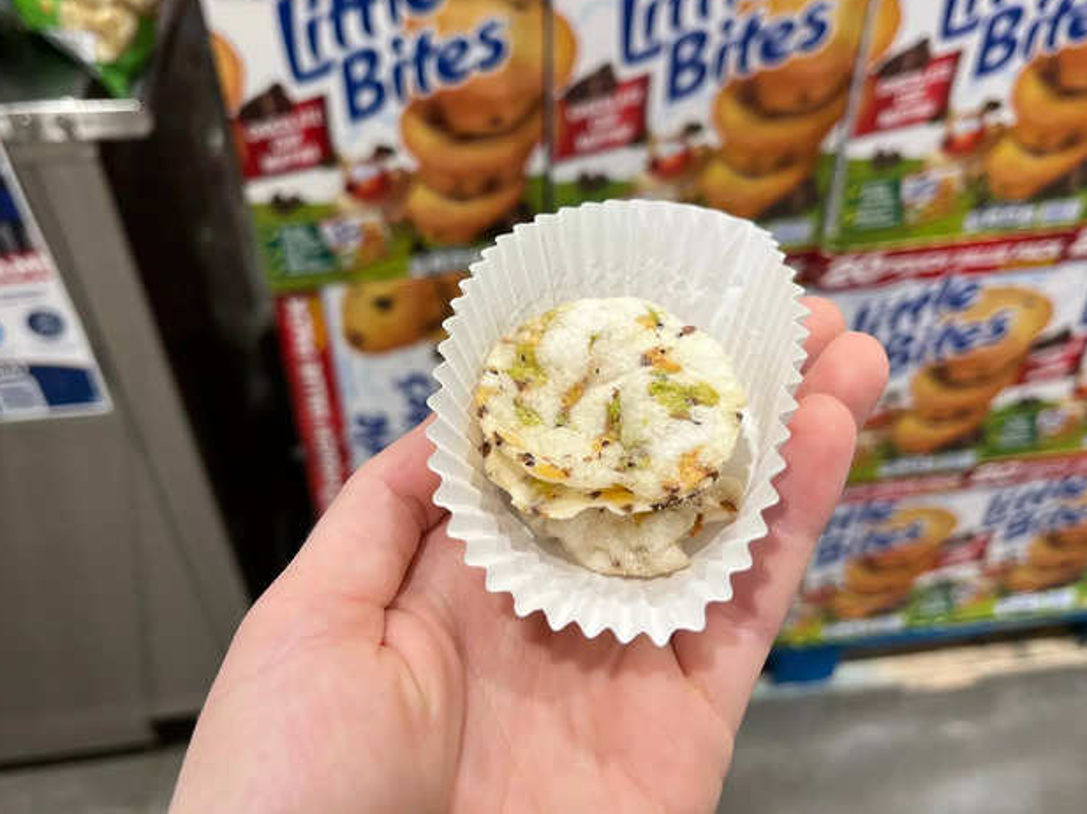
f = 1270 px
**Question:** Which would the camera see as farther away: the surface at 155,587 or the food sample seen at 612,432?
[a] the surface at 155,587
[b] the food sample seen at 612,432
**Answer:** a

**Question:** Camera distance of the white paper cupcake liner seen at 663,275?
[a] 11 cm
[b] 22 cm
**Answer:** b

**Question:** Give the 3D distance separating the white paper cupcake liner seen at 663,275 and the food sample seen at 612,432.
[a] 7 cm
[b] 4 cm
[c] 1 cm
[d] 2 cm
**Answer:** b

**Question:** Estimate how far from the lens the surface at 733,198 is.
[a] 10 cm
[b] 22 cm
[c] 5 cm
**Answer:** b

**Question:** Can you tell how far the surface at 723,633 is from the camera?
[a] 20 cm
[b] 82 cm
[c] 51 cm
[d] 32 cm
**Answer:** a

